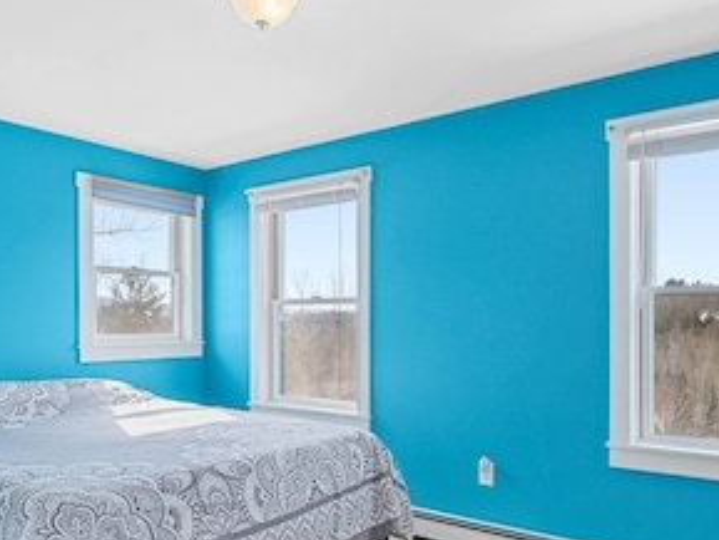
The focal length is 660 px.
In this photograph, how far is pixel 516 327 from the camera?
3.35 m

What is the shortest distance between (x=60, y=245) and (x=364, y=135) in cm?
194

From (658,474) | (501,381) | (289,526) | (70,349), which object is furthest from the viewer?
(70,349)

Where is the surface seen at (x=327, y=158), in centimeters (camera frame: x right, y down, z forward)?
(-20, -69, 421)

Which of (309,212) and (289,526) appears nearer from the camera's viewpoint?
(289,526)

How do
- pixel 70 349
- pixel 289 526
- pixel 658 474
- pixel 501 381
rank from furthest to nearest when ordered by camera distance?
pixel 70 349, pixel 501 381, pixel 658 474, pixel 289 526

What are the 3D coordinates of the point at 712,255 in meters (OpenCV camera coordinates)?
(1.55, -0.06, 2.87)

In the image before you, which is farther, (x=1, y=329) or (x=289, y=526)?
(x=1, y=329)

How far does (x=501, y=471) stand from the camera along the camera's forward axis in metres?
3.33

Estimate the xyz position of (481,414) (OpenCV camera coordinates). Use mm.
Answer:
(653, 781, 3441)

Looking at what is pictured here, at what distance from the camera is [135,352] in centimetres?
436

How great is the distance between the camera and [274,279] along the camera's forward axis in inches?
179

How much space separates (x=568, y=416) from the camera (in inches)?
123

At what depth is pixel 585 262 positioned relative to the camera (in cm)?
313

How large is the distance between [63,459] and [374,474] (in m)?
1.22

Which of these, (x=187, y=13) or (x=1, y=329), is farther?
(x=1, y=329)

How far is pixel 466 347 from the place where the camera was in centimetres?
353

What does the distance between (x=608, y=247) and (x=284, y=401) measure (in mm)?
2355

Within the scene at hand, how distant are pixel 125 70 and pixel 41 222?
1317 millimetres

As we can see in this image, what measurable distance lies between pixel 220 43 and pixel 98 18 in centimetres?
47

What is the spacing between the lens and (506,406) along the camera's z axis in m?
3.35

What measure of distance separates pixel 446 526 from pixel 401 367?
3.01 feet

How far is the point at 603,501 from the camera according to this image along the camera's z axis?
2.97 m
